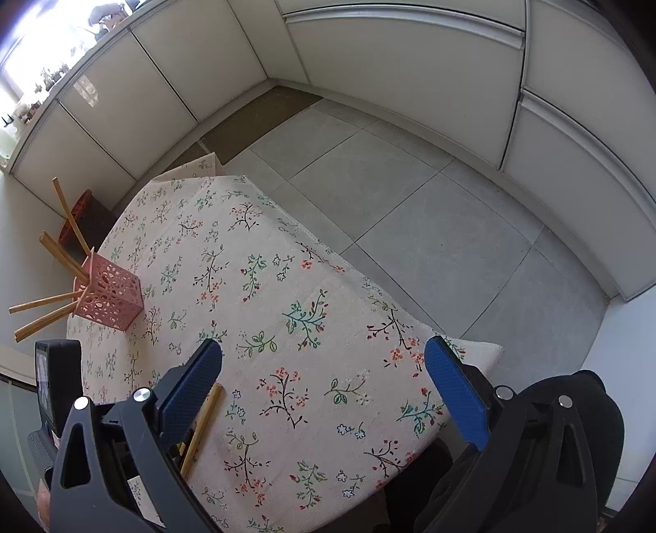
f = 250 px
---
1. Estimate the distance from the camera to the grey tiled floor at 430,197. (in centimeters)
54.2
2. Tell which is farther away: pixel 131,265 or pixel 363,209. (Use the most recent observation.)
pixel 363,209
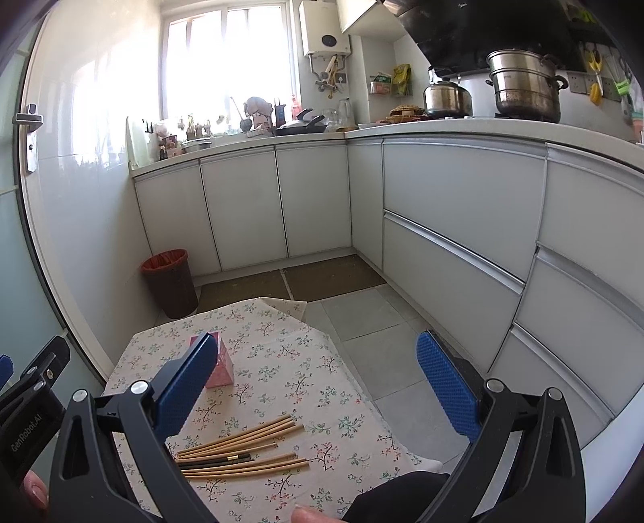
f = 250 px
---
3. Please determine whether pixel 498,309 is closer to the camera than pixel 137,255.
Yes.
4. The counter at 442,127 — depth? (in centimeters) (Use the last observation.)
56.2
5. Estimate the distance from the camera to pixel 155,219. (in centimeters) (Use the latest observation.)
113.4
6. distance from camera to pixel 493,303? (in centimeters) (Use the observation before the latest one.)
41.4
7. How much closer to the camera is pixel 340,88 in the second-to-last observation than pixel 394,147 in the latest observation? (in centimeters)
20.0
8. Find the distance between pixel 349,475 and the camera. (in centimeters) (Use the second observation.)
28.4
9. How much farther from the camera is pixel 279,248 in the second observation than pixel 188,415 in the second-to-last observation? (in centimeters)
135.5
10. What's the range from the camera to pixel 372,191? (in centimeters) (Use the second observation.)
112.8
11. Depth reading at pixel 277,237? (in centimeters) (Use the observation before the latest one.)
27.4
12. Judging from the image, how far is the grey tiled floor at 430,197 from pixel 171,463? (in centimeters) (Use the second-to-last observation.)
62.1
